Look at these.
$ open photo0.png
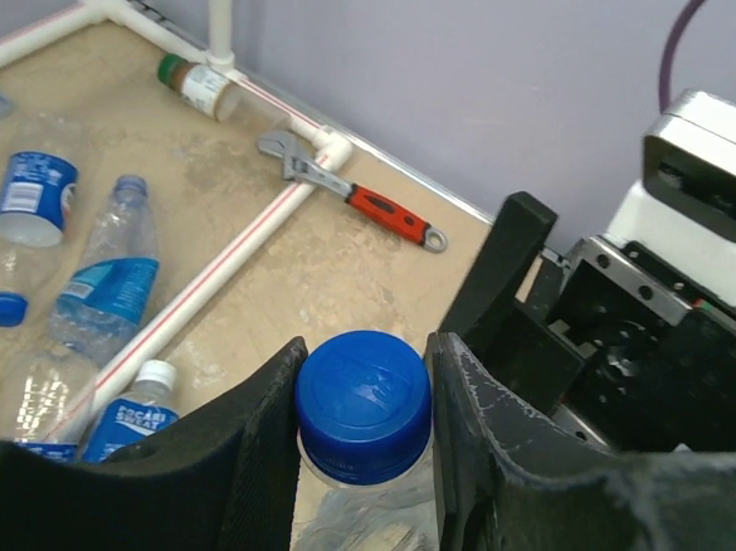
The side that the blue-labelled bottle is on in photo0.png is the left.
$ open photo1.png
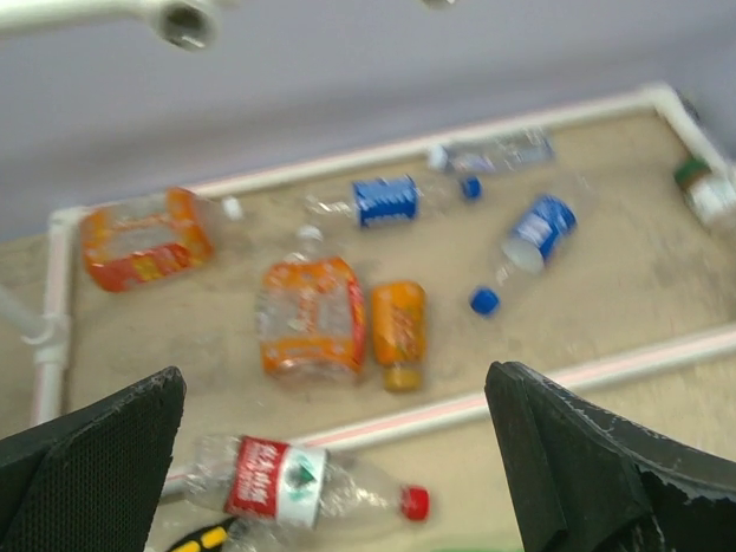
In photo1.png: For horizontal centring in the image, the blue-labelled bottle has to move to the left.
